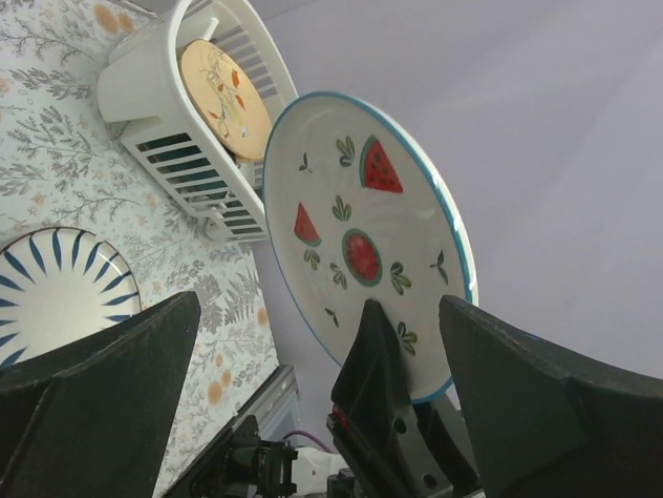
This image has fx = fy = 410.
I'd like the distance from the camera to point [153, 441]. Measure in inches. About 4.3 in.
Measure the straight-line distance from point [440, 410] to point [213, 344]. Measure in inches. About 21.2 in.
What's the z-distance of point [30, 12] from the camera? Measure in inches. About 18.8 in.
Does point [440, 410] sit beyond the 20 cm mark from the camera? Yes.
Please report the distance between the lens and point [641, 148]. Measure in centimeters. About 66.6 cm.
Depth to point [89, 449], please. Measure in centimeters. About 7.9 cm.
